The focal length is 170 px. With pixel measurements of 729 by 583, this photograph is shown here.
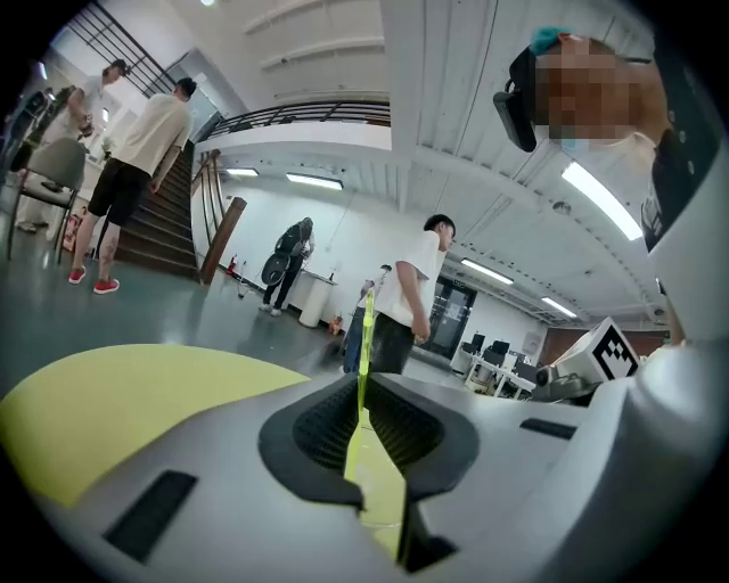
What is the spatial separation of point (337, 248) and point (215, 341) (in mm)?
2270

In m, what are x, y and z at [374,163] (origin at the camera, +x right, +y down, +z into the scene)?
(0.158, -1.822, 2.156)

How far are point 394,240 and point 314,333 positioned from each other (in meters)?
1.887

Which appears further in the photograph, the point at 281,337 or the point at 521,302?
the point at 521,302

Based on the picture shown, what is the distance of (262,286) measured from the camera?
302.8 centimetres

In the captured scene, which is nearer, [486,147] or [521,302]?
[486,147]

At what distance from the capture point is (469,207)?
7.063ft

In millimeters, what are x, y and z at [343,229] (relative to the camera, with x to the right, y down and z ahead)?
(-347, -1059, 2923)

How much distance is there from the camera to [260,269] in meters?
3.092

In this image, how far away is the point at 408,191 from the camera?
7.918ft

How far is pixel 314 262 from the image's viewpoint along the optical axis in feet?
9.579

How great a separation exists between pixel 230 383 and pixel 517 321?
5.835m

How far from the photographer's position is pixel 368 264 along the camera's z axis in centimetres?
276.2

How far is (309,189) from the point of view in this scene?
3.184 m

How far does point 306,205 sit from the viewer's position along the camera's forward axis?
3134mm

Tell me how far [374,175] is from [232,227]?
87.21 inches

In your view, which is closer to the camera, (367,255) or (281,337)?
(281,337)

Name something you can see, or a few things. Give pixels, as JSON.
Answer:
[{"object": "stick", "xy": [365, 337]}]
